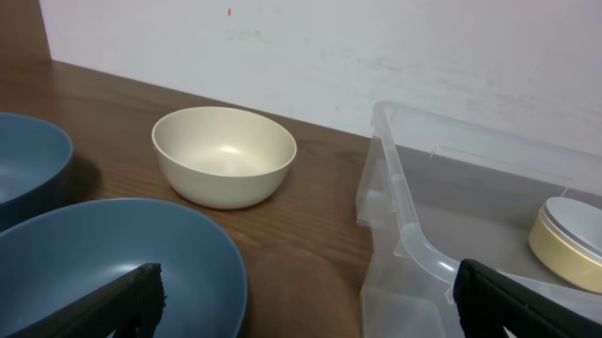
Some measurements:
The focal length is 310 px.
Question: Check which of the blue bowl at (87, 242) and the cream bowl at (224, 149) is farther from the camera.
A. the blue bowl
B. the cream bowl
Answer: B. the cream bowl

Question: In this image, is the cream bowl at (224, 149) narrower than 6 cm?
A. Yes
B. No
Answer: B. No

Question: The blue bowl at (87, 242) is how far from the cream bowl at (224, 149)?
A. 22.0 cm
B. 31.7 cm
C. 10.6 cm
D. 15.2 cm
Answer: A. 22.0 cm

